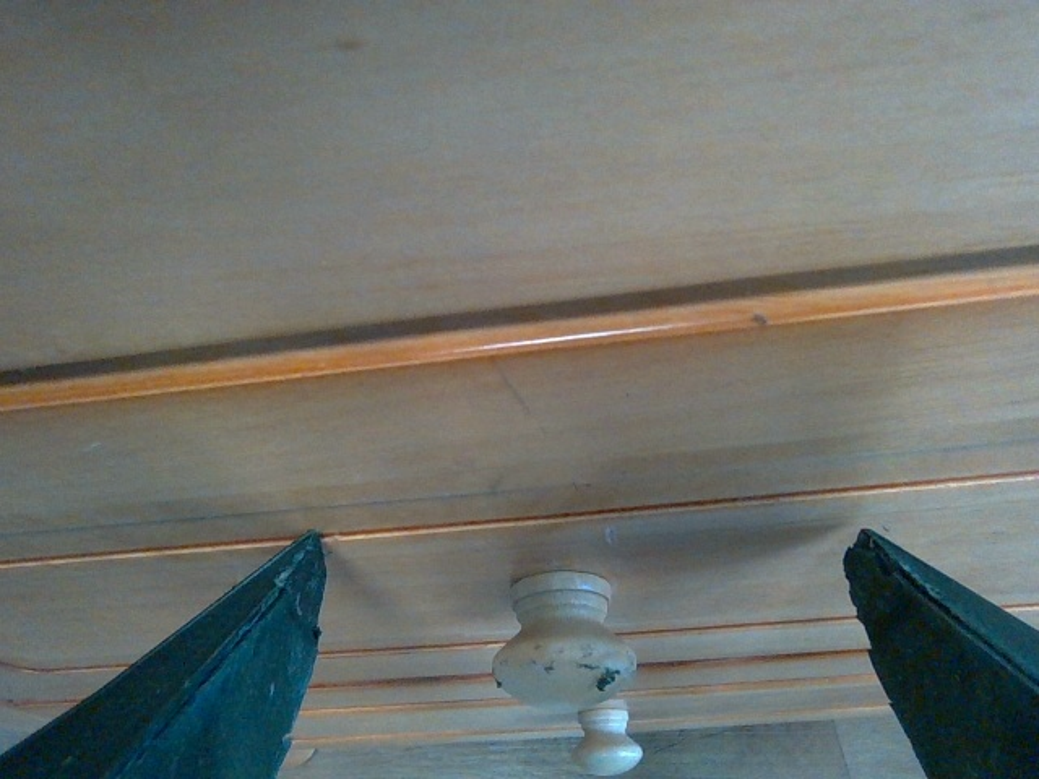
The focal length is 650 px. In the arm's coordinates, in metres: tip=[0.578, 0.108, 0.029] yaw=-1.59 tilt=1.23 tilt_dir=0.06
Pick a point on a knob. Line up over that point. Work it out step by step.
Knob: at (560, 638)
Where the gripper would land: (571, 542)
Error right in the picture ≈ -0.004 m
Error up in the picture ≈ -0.010 m
Picture right, in the arm's axes = (cos(yaw), sin(yaw)) = (cos(-1.59), sin(-1.59)) = (-0.019, -1.000)
Picture up, in the arm's axes = (-sin(yaw), cos(yaw)) = (1.000, -0.019)
Move = error right × picture right + error up × picture up = -0.004 × (-0.019, -1.000) + (-0.010) × (1.000, -0.019) = (-0.010, 0.004) m
Target = tip + move = (0.578, 0.108) + (-0.010, 0.004) = (0.568, 0.112) m
Length of the move = √((-0.010)² + 0.004²) = 0.011 m
Lined up before moving (within 0.02 m)? 0.011 < 0.02, so yes
